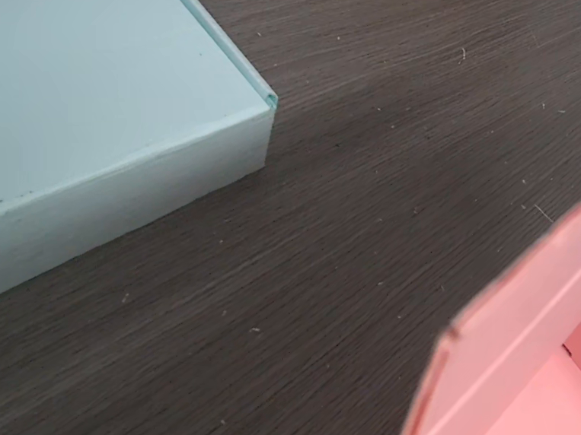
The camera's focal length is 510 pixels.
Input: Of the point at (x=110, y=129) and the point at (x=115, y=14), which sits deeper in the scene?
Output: The point at (x=115, y=14)
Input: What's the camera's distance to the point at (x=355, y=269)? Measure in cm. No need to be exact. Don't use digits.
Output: Twenty-six centimetres
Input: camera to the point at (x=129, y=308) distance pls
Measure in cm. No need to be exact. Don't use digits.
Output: Twenty-three centimetres
